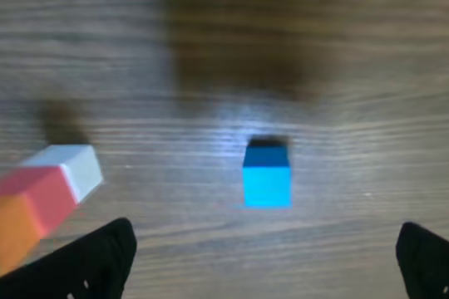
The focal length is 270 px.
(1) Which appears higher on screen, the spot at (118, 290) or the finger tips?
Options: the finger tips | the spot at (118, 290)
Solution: the finger tips
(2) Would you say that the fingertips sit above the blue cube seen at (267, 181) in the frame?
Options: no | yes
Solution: no
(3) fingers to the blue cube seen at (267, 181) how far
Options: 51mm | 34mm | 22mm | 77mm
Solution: 51mm
